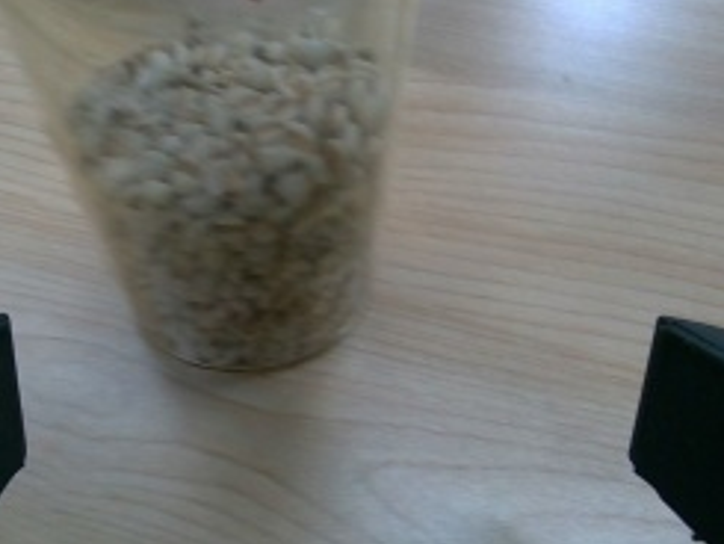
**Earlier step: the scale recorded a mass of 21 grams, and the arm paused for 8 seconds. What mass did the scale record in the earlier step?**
The scale recorded a mass of 21 grams.

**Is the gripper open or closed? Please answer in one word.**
Open

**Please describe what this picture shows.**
The picture shows a transparent container partly filled with small pale grains on a light wooden surface, with two dark gripper fingers at the edges.

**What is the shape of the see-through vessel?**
It is round and tapers toward its base.

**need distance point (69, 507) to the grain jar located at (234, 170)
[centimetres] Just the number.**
7.8

